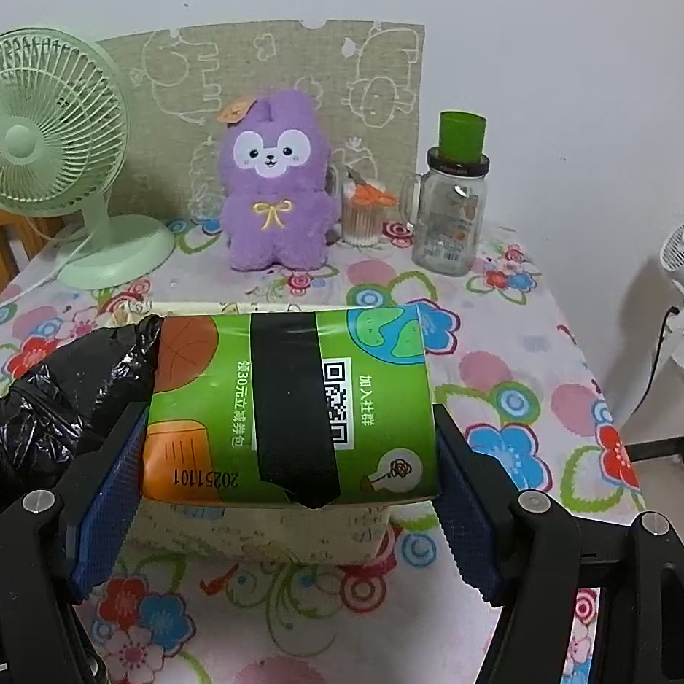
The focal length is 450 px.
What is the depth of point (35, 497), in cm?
7.3
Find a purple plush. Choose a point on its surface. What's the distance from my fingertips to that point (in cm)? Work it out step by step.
Where the fingertips would meet: pixel (289, 419), depth ≈ 12.9 cm
Purple plush: pixel (279, 212), depth ≈ 50.4 cm
Ahead = object depth - fingertip depth = 50.4 - 12.9 = 37.5 cm
Right of the fingertips ≈ -0.8 cm
Down from the fingertips ≈ -13.0 cm
Distance = sqrt(ahead^2 + right^2 + down^2) = sqrt(37.5^2 + (-0.8)^2 + (-13.0)^2) = 39.7 cm
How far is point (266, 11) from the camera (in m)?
0.483
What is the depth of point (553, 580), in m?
0.051
